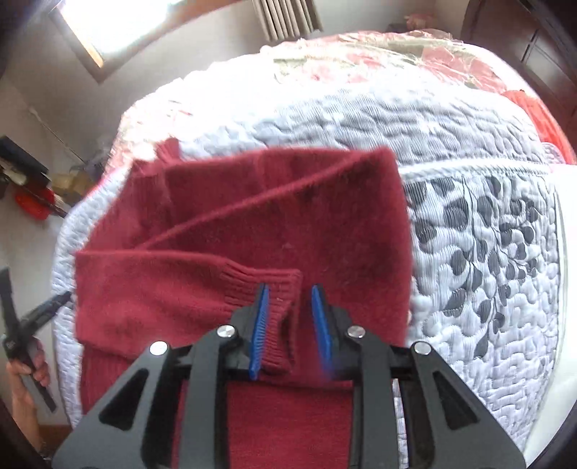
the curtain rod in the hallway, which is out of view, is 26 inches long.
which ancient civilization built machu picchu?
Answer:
machu picchu was built by the inca.
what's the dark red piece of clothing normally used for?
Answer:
it's normally worn on the body to cover it and keep warm.
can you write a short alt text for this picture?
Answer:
a black gripper with blue tips reaches over a dark red garment laid on a patterned quilted cover.
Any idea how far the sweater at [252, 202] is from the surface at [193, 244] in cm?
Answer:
7.2 cm.
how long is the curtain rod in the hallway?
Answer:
the curtain rod in the hallway is 26 inches long.
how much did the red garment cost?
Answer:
can't tell from the photo
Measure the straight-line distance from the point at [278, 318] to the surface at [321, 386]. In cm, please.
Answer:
7.0 cm.
